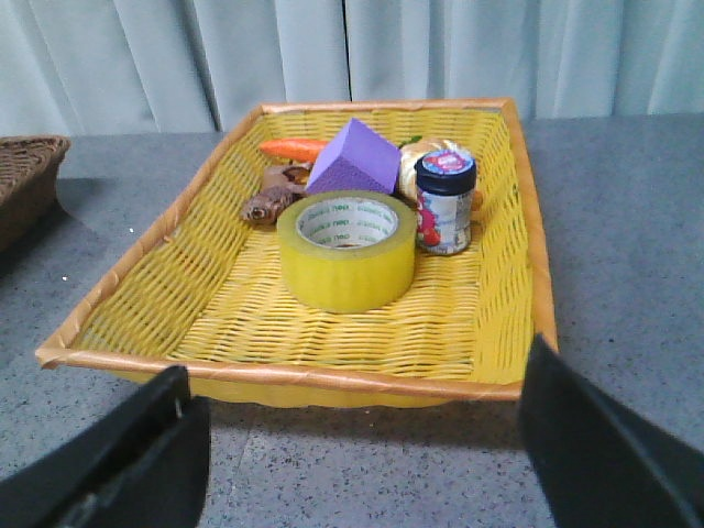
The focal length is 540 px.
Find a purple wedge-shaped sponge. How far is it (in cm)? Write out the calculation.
Position in the image: (354, 157)
Edge pixels: (318, 155), (401, 156)
Apparent size = √((401 - 318)² + (156 - 155)²) = 83 px
Actual size ≈ 7.9 cm
Distance = focal length · actual size / apparent size = 540 · 7.9 / 83 = 51.4 cm
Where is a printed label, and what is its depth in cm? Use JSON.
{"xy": [446, 202], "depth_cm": 43.3}
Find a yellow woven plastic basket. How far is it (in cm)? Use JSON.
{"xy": [276, 380], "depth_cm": 28.9}
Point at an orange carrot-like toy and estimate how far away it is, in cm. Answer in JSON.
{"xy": [294, 149], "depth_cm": 56.4}
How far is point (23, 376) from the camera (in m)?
0.398
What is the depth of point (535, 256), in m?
0.352
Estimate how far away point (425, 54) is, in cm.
68.3
